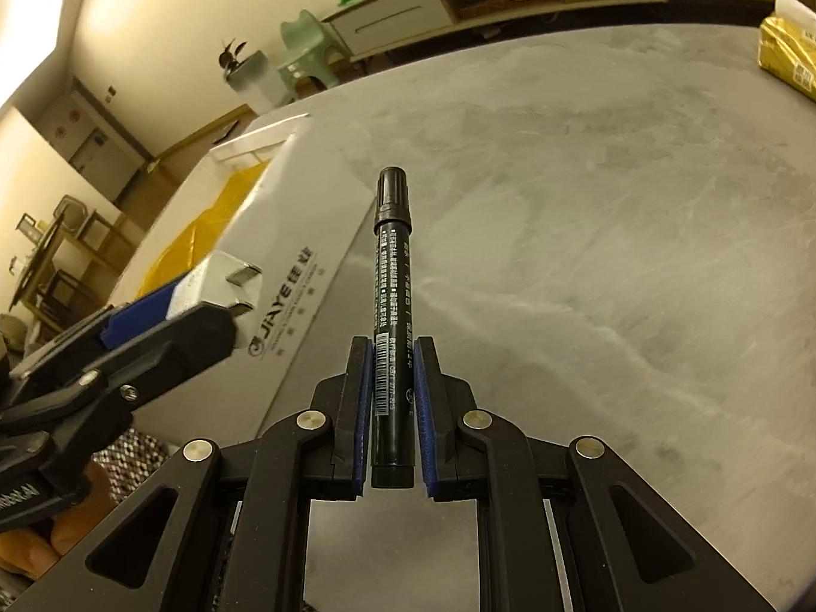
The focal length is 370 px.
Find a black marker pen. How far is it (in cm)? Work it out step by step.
Location: (391, 299)
Opposite edges: (374, 327), (412, 327)
Size in the image = 412 - 374 = 38 px
Actual size ≈ 1.3 cm
Distance = focal length · actual size / size in the image = 370 · 1.3 / 38 = 12.7 cm
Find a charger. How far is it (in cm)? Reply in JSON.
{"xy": [219, 284], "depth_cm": 11.2}
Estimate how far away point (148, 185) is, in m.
4.04
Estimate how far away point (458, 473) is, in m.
0.07
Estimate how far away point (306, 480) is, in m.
0.07
